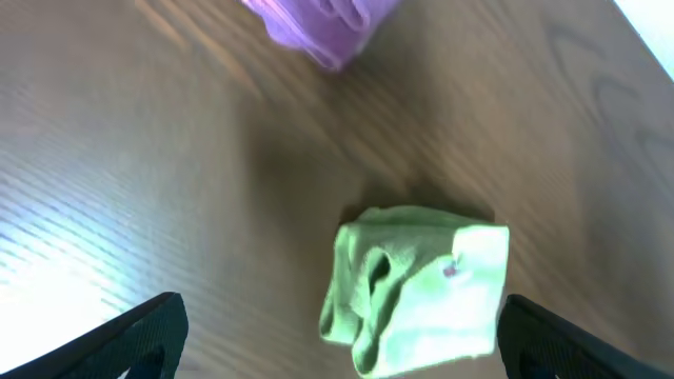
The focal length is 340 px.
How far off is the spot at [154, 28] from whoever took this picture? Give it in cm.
21.8 centimeters

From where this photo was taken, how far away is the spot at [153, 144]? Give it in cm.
21.9 centimeters

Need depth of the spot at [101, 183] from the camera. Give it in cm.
20.9 centimeters

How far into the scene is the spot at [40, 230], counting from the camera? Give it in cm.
19.7 centimeters

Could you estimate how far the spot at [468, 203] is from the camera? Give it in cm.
32.3 centimeters

